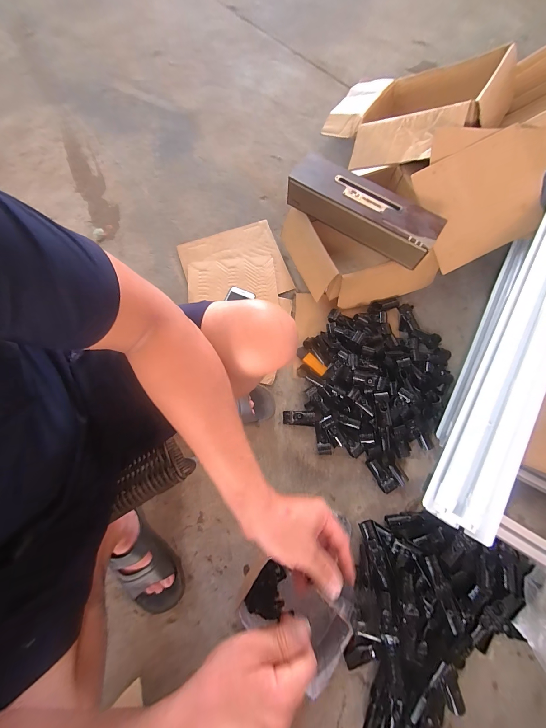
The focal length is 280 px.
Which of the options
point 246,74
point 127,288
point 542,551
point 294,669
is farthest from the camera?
point 246,74

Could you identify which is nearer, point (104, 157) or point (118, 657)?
point (118, 657)

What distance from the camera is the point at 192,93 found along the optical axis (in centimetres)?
101.7

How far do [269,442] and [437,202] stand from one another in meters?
0.754

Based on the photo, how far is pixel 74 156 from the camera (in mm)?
978

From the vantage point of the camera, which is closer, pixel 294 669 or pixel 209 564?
pixel 294 669

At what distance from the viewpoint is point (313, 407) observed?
0.718 m

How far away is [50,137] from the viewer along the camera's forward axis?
1.040 m

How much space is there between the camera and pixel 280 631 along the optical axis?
0.304 meters

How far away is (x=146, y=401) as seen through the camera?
0.442 meters

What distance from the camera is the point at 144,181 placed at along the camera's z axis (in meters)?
0.944

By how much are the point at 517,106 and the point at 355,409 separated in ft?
3.936

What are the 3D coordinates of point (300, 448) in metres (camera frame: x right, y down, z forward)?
(0.071, 0.215, 0.715)

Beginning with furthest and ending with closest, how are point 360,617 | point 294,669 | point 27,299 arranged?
point 360,617 > point 294,669 > point 27,299

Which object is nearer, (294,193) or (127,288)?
(127,288)

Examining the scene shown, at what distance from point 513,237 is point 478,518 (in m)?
0.711

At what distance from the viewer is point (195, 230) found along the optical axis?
869 mm

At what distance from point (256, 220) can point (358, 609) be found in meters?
1.053

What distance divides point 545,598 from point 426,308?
69.9 centimetres

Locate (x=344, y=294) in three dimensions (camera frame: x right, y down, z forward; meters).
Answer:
(0.196, -0.189, 0.738)

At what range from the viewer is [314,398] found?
0.720m

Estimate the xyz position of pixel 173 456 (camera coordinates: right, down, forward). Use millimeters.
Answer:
(-183, 170, 520)

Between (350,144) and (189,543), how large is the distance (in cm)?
129.0
